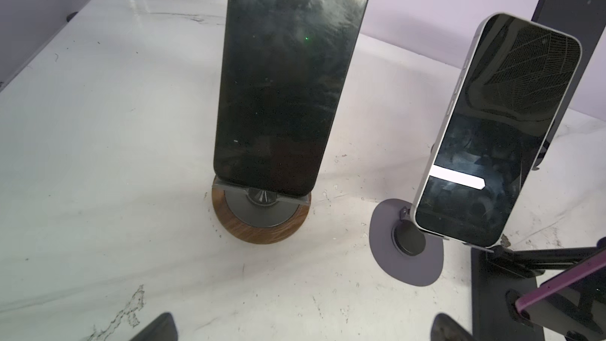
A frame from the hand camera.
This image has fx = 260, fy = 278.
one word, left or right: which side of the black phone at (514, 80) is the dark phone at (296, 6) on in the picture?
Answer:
left
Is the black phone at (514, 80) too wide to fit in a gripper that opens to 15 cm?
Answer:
no
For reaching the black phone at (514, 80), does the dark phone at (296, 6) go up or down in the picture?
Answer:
down
